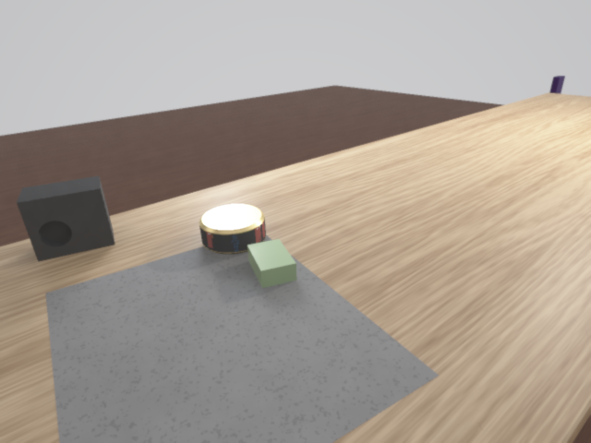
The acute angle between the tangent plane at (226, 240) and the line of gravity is 0 degrees.
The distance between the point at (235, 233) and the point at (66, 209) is 21.0 centimetres.
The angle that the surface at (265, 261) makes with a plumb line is 90 degrees.
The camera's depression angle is 26 degrees.
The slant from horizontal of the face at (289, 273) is 90 degrees.
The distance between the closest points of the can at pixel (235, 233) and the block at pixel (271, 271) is 1.9 centimetres.
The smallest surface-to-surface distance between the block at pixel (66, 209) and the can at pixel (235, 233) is 11.7 centimetres.
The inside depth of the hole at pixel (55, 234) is 1.1 centimetres.
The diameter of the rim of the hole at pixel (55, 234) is 3.6 centimetres.
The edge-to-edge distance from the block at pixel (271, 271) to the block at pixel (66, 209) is 19.1 centimetres.
